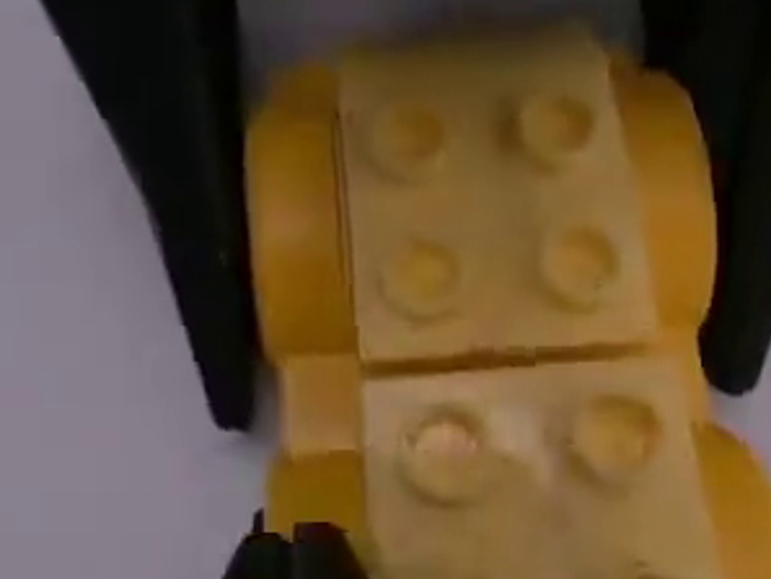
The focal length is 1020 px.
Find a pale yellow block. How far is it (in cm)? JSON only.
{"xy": [485, 169], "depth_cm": 11.3}
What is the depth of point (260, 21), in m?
0.169
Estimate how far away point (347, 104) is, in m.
0.117
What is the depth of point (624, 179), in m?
0.111
